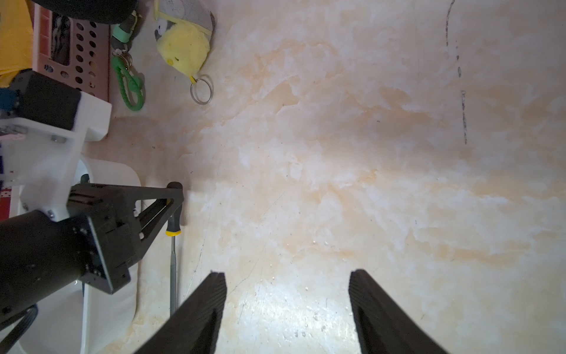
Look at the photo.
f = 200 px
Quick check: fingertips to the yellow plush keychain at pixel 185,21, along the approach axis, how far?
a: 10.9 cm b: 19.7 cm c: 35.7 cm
b: 19.7 cm
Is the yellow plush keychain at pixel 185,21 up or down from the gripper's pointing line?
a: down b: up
b: up
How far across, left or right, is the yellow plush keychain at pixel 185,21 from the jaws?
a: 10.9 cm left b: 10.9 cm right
a: 10.9 cm left
